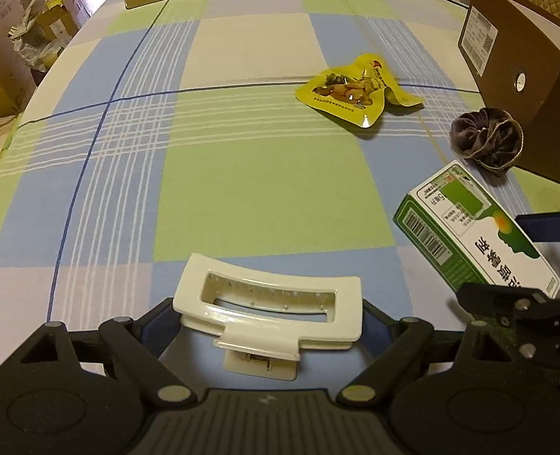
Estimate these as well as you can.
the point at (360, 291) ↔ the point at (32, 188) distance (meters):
0.261
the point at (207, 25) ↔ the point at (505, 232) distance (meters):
0.393
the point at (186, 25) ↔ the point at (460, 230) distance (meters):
0.391
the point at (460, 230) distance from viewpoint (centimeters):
15.8
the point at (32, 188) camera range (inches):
8.1
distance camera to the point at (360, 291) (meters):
0.137
